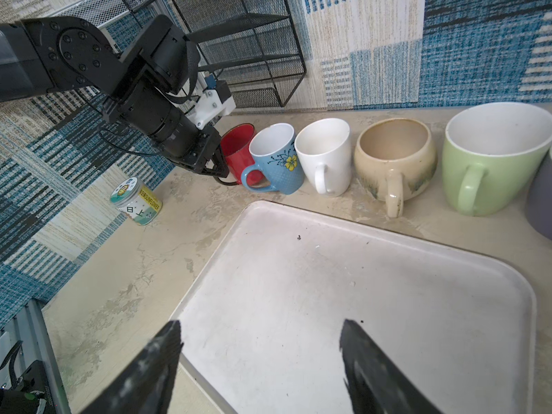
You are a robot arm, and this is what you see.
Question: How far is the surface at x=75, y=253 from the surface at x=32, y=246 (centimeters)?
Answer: 9.0 cm

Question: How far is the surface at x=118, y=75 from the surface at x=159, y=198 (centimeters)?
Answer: 42.1 cm

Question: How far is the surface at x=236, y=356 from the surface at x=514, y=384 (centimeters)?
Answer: 27.1 cm

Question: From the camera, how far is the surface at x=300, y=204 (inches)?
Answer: 16.8 in

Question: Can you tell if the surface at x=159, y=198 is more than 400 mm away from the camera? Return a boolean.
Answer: true

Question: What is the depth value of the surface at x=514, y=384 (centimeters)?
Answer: 21.3 cm

